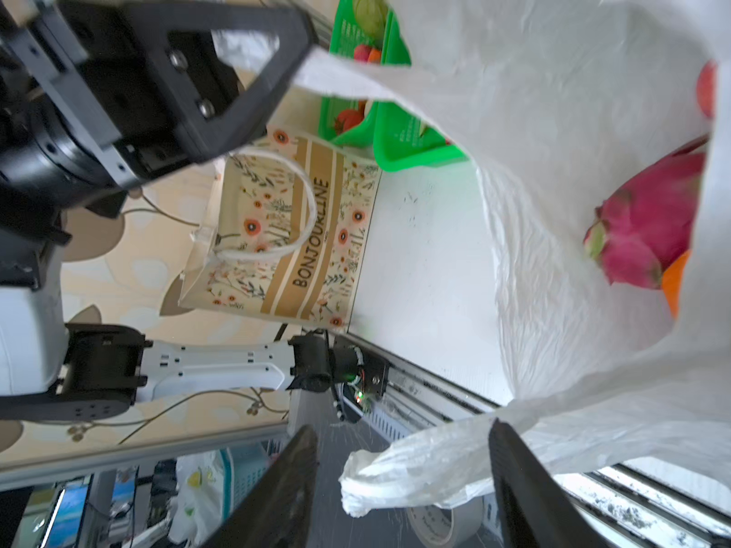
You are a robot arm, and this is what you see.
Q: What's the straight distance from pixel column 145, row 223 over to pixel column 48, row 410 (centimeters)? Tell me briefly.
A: Taking depth into account, pixel column 145, row 223 and pixel column 48, row 410 are 43.2 centimeters apart.
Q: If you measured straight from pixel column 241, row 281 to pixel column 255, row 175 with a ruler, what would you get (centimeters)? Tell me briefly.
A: Between pixel column 241, row 281 and pixel column 255, row 175, the distance is 17.7 centimeters.
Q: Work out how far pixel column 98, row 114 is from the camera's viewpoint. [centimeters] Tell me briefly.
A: Pixel column 98, row 114 lies at roughly 14.7 centimeters from the camera.
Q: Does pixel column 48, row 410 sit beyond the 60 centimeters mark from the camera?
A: no
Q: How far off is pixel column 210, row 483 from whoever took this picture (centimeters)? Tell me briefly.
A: Pixel column 210, row 483 lies at roughly 90.8 centimeters from the camera.
